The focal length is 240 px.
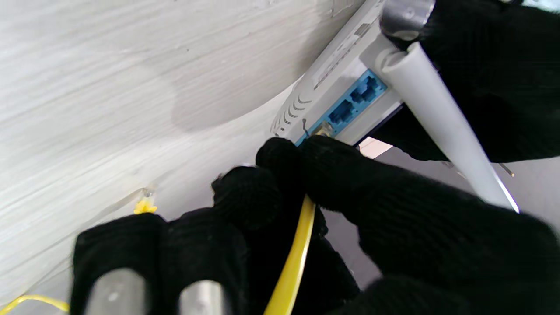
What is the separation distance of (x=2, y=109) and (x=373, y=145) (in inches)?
23.33

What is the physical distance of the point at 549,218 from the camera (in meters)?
0.54

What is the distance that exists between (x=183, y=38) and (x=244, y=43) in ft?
0.13

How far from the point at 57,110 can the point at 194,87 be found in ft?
0.23

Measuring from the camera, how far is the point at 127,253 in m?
0.06

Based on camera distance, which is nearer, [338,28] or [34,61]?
[34,61]

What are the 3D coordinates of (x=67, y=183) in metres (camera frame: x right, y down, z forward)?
(-0.138, 0.016, 0.155)

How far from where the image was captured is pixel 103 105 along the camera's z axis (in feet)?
0.41

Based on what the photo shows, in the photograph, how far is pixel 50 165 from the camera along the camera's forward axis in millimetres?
135

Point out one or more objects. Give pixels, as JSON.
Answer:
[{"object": "yellow Ethernet cable", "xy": [293, 263]}]

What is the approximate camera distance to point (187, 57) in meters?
0.13

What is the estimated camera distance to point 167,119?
16.4 centimetres

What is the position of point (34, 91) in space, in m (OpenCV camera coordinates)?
(-0.103, -0.028, 0.099)

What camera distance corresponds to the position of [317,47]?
20.7 centimetres

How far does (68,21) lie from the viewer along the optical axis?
0.09 meters

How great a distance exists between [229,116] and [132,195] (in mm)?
116

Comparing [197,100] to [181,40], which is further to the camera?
[197,100]
